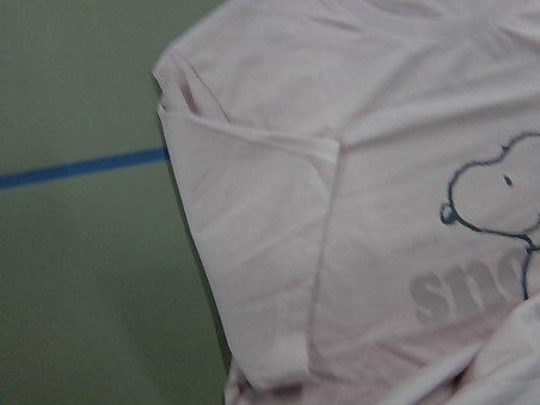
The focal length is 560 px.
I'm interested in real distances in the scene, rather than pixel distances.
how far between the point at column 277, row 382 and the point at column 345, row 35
Roughly 0.259 m
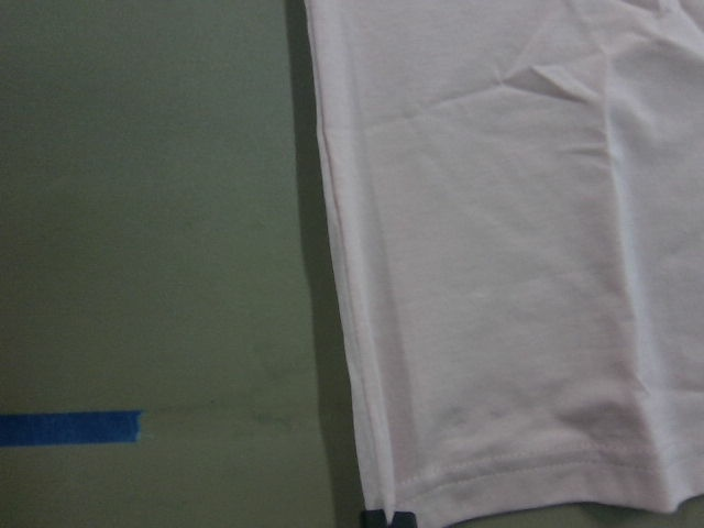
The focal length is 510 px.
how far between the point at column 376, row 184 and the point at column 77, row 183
Roughly 0.107 m
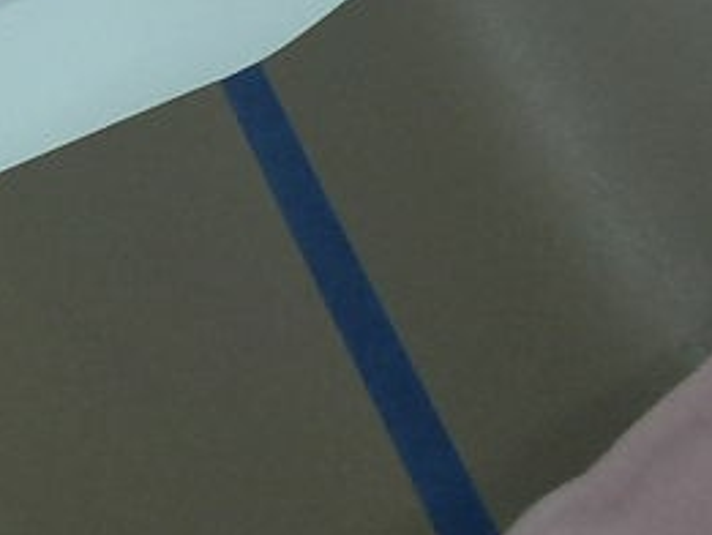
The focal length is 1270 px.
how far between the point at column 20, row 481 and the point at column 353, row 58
Roughly 0.120 m
